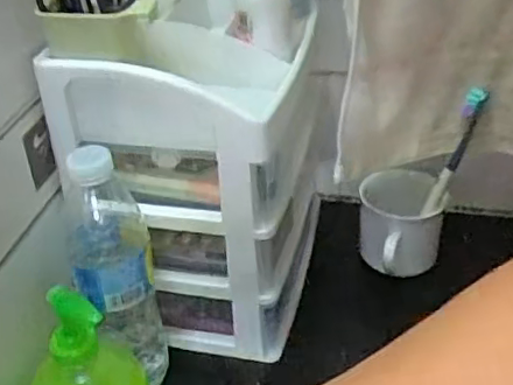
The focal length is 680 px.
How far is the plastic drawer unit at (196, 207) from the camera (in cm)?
56.1
